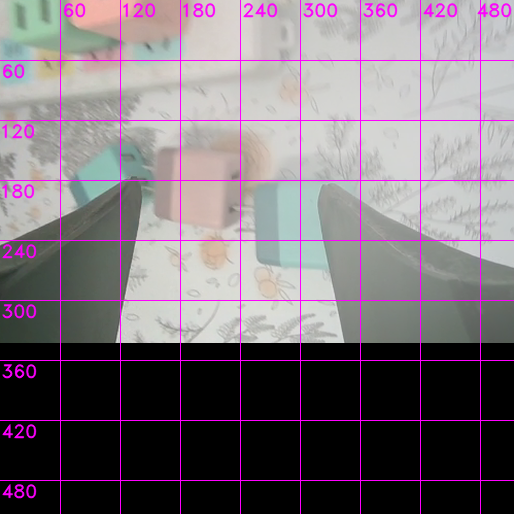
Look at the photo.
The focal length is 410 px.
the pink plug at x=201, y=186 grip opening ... 5.2 cm
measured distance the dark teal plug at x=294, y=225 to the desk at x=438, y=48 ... 10.5 cm
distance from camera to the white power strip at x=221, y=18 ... 20.2 cm
